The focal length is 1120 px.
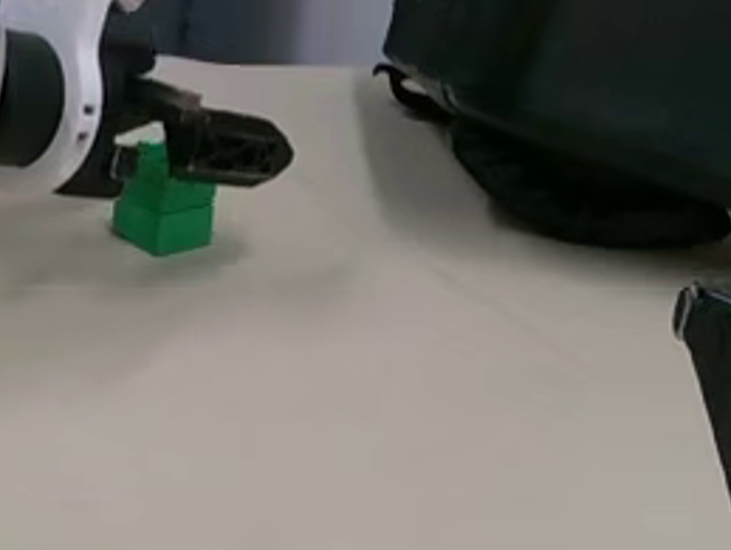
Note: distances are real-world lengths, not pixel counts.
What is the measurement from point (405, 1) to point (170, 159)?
0.350 m

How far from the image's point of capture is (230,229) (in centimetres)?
50.2

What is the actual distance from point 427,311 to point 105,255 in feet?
0.436

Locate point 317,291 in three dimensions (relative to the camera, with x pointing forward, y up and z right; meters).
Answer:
(0.452, -0.007, -0.020)

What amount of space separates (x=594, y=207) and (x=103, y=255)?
0.253 meters

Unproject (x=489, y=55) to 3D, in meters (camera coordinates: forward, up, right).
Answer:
(0.526, 0.103, 0.057)

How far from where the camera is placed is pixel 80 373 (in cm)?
35.2

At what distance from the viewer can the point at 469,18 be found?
0.541 m

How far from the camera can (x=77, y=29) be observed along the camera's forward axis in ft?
1.231

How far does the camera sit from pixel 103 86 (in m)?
0.391

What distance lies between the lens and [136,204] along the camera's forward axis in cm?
46.1

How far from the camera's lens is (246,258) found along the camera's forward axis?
47.4 cm

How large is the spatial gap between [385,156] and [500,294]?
0.201 meters

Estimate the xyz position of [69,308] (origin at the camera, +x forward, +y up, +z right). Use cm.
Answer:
(39.4, -1.2, -10.7)

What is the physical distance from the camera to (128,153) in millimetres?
445

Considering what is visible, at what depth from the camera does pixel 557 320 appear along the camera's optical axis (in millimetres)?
468
